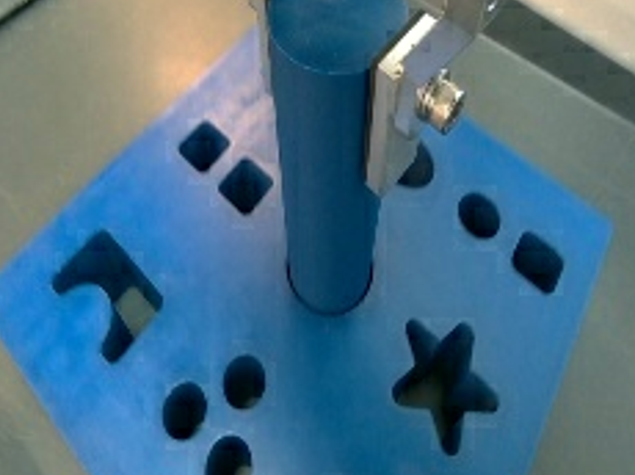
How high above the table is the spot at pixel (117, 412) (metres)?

0.051 metres

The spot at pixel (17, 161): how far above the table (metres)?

0.000 metres

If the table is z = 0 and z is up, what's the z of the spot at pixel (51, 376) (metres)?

0.051 metres

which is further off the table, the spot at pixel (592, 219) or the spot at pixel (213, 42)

The spot at pixel (592, 219)

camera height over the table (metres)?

0.236 metres

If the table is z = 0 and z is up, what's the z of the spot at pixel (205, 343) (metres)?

0.051 metres

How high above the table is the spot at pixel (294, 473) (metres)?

0.050 metres

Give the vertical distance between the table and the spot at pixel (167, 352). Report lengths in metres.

0.051 metres

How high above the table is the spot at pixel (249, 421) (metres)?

0.051 metres

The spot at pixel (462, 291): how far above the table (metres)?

0.050 metres

